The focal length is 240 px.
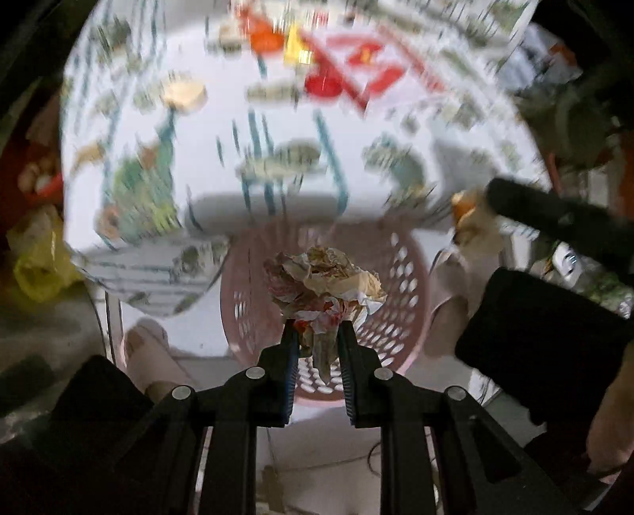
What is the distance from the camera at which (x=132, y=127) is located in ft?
0.400

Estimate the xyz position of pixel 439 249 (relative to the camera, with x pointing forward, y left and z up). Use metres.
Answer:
(0.535, -0.298, 0.036)

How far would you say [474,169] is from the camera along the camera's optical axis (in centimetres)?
17.2

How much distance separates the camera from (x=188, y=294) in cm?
29.6

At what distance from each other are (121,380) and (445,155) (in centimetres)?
41.8

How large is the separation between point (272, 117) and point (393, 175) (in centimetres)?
9.2

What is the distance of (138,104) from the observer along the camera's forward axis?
125 millimetres

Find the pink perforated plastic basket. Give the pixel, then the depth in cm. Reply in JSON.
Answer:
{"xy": [400, 277], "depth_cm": 32.0}

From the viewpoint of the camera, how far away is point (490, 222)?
0.094m

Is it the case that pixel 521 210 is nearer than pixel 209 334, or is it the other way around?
pixel 521 210

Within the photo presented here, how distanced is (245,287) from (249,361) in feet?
0.305

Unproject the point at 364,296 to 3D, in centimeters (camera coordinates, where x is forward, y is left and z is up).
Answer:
(12.2, -2.5, -1.6)

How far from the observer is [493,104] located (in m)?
0.209

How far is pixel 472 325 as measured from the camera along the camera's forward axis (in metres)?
0.333

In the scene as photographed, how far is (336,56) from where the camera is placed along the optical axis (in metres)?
0.150

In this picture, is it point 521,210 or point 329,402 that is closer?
point 521,210

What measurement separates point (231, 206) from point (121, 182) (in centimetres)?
8.5
